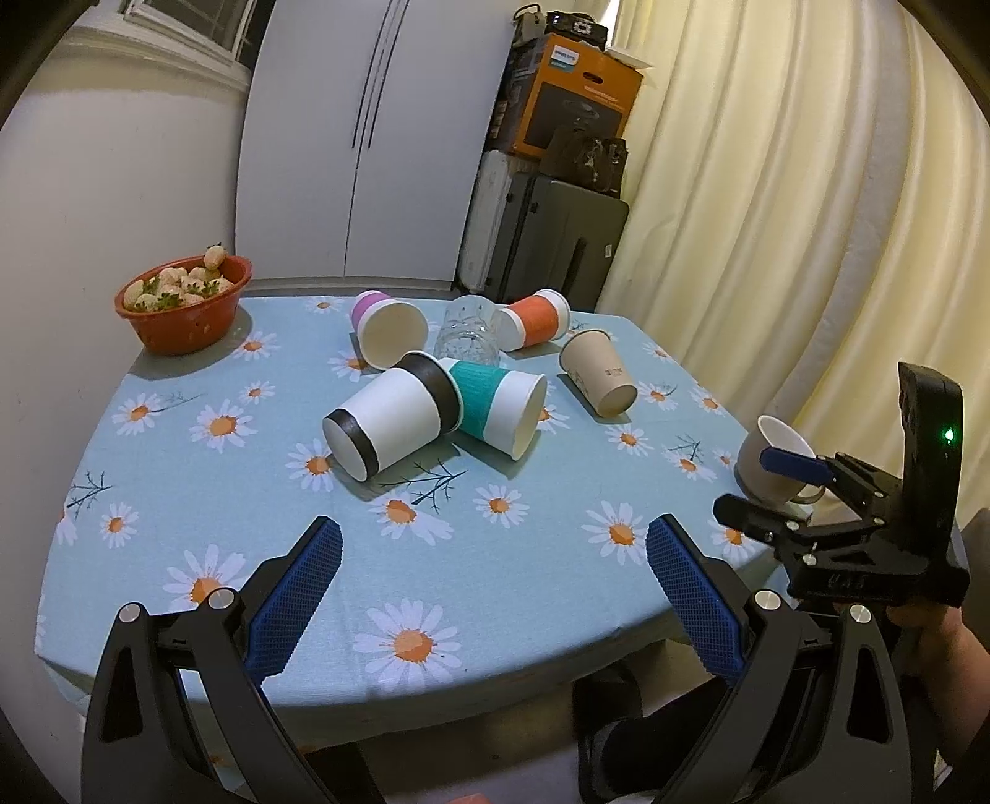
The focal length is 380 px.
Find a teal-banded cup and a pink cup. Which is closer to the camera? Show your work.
Teal-banded cup: pixel (499, 409), depth ≈ 29.5 cm
Pink cup: pixel (388, 328), depth ≈ 36.6 cm
Depths: 29.5 < 36.6
Closer to the camera: teal-banded cup
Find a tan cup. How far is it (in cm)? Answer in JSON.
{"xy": [599, 373], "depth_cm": 40.1}
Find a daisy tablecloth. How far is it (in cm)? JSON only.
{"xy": [434, 557], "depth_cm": 23.9}
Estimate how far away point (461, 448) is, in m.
0.33
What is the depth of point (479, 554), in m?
0.25
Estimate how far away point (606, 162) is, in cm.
109.5
